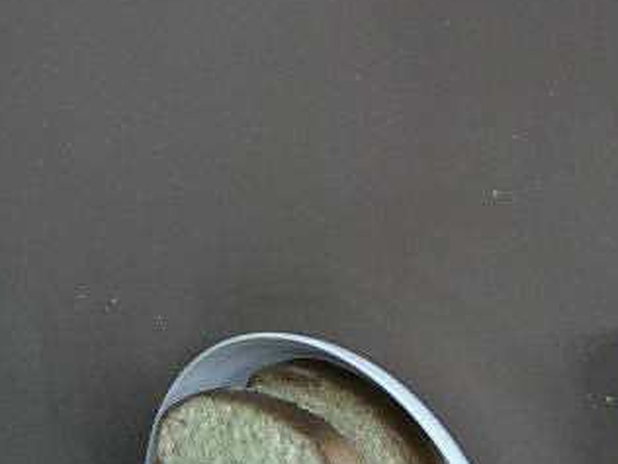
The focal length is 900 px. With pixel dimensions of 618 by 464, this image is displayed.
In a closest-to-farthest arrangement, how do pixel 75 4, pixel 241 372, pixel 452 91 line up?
pixel 452 91 → pixel 241 372 → pixel 75 4

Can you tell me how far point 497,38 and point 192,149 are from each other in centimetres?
17.6

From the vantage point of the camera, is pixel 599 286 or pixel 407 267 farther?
pixel 407 267

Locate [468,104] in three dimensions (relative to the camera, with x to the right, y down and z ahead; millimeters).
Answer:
(62, -49, 345)

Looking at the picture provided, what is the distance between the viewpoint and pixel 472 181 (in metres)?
0.350

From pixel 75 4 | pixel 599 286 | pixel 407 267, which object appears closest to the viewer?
pixel 599 286

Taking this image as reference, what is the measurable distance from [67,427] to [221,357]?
16.9 centimetres

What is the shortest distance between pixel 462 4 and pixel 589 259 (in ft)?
0.354

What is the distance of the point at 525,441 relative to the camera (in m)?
0.352

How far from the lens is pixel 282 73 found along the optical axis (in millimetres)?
404

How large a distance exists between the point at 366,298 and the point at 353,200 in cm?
4.2

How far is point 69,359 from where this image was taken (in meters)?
0.539

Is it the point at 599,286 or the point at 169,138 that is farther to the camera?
the point at 169,138

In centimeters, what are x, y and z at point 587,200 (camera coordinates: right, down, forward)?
(10.0, -1.1, 32.0)

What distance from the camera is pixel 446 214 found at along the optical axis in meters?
0.360

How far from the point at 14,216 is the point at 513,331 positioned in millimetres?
329

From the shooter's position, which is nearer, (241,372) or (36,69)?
(241,372)

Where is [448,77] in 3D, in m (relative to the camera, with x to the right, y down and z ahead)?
(0.055, -0.061, 0.349)

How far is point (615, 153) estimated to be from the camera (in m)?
0.310

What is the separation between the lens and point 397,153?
370 mm

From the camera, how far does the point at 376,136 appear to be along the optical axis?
37.6 cm

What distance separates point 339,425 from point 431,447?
0.131ft

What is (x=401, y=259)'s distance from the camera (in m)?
0.377
